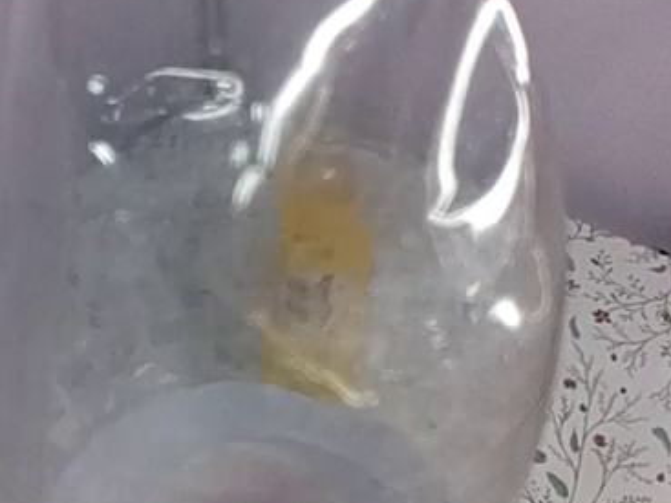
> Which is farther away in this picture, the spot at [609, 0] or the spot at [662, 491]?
the spot at [609, 0]
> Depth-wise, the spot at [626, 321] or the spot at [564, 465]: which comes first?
the spot at [564, 465]
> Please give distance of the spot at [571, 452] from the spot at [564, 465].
14 millimetres
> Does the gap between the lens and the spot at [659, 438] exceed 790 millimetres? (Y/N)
N
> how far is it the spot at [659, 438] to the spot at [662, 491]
50 millimetres
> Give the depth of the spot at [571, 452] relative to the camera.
424 millimetres
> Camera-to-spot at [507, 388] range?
459 millimetres
